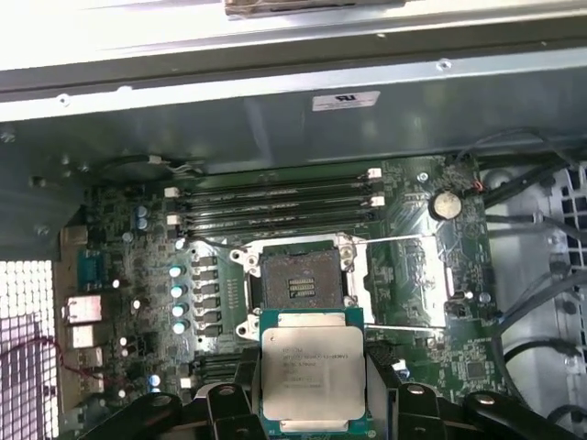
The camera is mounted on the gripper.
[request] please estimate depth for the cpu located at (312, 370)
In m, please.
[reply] 0.15 m.
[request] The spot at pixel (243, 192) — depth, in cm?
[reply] 28 cm.
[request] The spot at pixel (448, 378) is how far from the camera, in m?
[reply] 0.27 m.
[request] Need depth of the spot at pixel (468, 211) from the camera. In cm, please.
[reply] 27 cm.
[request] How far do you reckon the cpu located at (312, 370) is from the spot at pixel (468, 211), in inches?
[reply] 7 in.
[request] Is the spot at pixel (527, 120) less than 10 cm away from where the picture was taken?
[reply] No.
